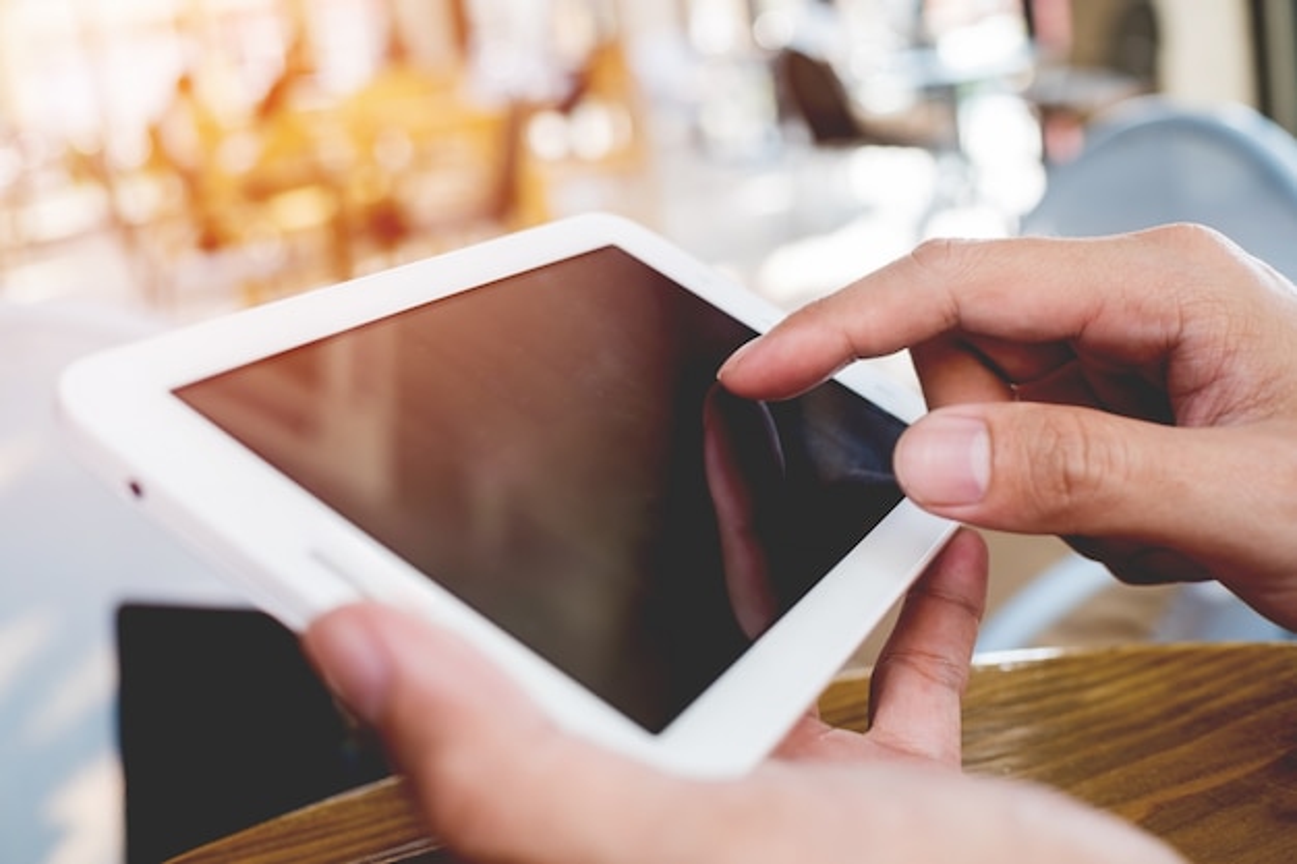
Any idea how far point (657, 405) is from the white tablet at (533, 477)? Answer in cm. 4.9 cm
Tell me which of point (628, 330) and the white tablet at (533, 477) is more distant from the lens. point (628, 330)
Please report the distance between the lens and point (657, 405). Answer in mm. 444 mm
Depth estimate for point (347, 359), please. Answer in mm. 417 mm
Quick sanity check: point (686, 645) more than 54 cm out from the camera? no
